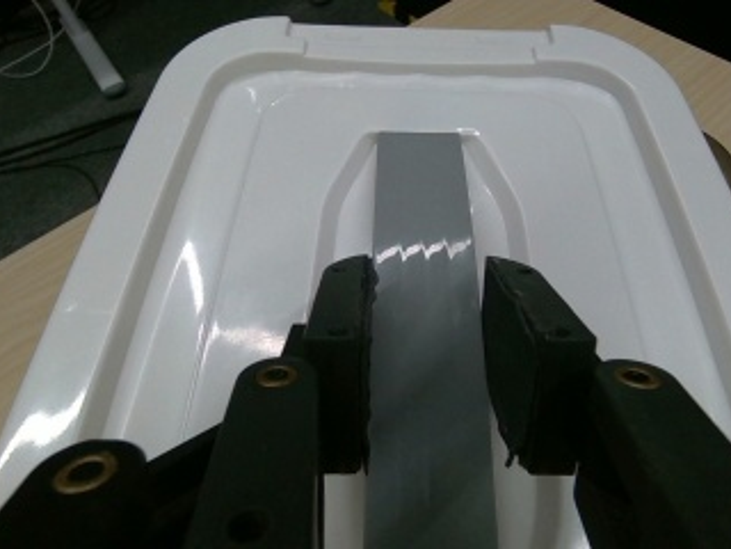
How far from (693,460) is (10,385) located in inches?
15.97

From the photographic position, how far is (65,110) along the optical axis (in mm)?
1554

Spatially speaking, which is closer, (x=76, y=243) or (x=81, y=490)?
(x=81, y=490)

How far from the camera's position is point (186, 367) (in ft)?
0.494

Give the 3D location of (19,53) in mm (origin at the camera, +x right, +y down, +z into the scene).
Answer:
(-1187, -758, 1742)

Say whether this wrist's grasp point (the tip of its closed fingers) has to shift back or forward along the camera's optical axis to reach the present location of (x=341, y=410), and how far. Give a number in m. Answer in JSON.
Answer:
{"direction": "back", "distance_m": 0.034}

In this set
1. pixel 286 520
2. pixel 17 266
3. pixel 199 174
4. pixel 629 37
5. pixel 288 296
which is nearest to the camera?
pixel 286 520

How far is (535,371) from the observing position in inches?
2.95

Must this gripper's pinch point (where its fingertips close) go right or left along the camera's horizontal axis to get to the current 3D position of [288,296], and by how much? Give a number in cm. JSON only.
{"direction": "left", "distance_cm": 4.0}

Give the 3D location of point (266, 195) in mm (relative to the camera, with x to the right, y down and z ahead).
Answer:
(-37, -30, 189)

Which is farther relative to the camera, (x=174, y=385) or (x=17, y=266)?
(x=17, y=266)

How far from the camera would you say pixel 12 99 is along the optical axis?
63.23 inches

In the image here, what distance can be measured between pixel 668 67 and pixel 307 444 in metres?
0.537

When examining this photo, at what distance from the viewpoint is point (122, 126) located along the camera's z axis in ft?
4.876

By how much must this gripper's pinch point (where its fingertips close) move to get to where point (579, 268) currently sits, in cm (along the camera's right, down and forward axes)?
(6.0, -1.0, 5.7)

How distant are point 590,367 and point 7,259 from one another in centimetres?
46.0

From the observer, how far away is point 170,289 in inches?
6.66

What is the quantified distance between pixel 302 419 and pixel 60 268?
405 mm

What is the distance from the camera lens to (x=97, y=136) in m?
1.475

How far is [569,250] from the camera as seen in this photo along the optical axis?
174 millimetres

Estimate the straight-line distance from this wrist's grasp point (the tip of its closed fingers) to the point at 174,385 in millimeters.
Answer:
81

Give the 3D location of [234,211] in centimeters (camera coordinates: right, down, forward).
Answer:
(-4.9, -2.3, 18.6)

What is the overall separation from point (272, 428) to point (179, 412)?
0.295 ft

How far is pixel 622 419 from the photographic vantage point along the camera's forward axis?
61 millimetres

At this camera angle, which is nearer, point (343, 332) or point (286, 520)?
point (286, 520)

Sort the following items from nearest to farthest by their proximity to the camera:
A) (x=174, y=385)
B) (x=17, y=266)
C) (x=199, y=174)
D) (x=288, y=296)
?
(x=174, y=385)
(x=288, y=296)
(x=199, y=174)
(x=17, y=266)

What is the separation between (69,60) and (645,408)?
2068mm
